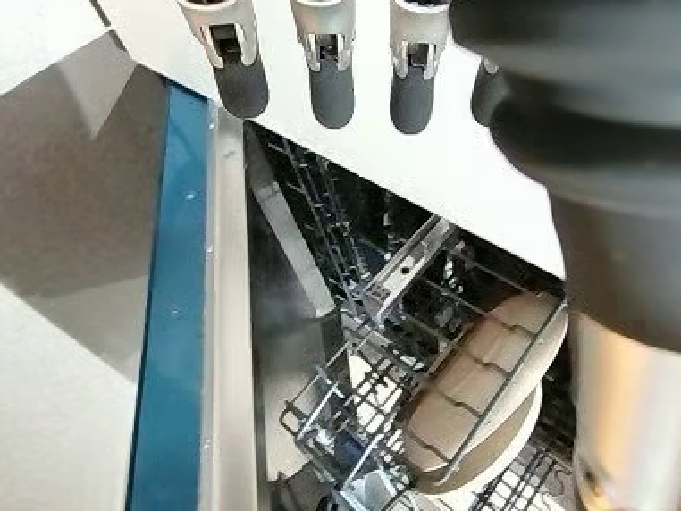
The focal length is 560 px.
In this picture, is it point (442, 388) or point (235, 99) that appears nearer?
point (235, 99)

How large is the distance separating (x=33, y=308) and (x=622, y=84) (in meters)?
0.894

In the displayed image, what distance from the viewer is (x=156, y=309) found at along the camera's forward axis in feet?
1.466

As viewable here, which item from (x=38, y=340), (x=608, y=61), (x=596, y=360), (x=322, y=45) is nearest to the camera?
(x=608, y=61)

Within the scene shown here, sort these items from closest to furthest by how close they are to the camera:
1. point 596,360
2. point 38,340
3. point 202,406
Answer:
point 596,360 → point 202,406 → point 38,340

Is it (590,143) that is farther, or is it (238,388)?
(238,388)

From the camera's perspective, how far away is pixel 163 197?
51.6 cm

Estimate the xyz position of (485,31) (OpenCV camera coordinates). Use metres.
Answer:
(0.015, -0.024, 0.058)

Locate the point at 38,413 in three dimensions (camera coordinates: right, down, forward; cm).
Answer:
(-46.8, 24.5, 90.7)

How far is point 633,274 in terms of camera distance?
61 millimetres

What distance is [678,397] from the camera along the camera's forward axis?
69 mm

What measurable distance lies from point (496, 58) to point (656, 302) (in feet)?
0.108

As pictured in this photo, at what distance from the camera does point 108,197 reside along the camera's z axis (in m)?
0.811

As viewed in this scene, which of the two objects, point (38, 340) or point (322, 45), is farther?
point (38, 340)

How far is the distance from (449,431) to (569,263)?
0.364 m

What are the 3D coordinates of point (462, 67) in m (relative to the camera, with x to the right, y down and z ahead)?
(0.063, -0.098, 0.287)

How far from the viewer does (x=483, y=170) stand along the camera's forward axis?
343 millimetres

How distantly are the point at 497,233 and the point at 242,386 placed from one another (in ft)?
0.698

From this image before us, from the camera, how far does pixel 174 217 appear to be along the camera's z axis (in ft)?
1.642

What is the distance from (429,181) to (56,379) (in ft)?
2.471

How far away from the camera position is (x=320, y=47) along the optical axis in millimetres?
156

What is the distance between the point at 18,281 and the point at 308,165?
17.08 inches

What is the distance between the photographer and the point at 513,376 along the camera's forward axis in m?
0.387
